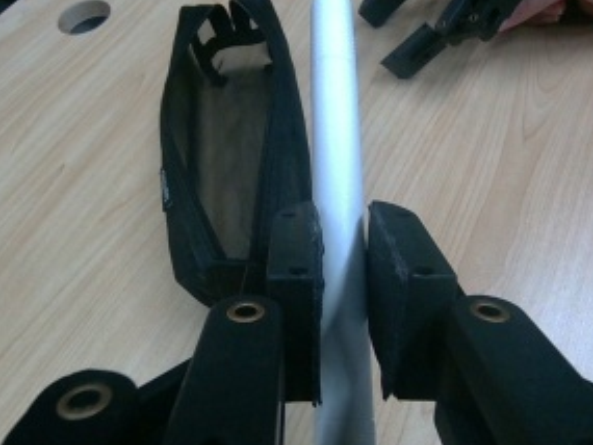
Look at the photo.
Between the white stick seen at (333,123) and the pouch seen at (223,142), the one that comes first in depth is the white stick.
Point (577,277) sits 243 millimetres from the camera.
The camera depth at point (88,263) is 281 millimetres.
As the crow flies, the pouch seen at (223,142) to point (556,44) is 256 millimetres.
